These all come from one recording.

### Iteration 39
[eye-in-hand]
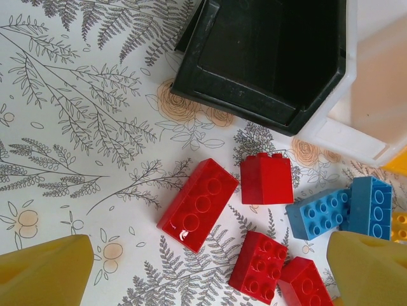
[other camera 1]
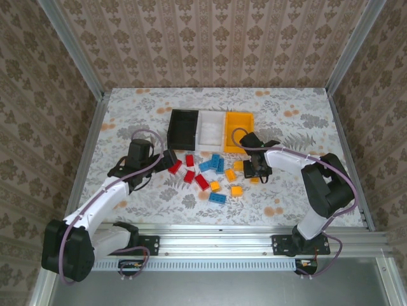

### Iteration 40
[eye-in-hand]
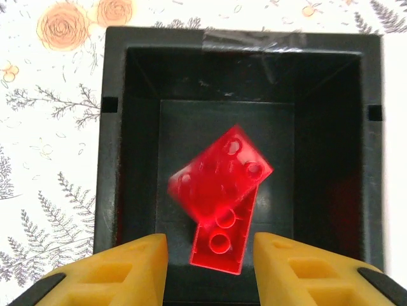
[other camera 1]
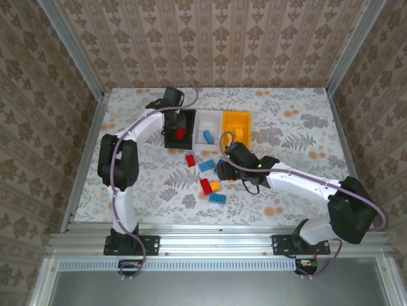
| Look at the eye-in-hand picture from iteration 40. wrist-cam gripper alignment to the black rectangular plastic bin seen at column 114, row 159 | 0.039 m to the left, then 0.025 m up |
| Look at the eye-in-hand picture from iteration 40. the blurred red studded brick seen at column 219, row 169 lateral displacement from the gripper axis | 0.006 m to the right |
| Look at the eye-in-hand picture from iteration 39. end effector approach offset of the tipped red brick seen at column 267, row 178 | 0.104 m |
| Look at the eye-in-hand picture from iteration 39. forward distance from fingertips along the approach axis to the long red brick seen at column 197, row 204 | 0.080 m |
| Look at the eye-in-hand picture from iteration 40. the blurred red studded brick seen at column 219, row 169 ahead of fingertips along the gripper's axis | 0.053 m |
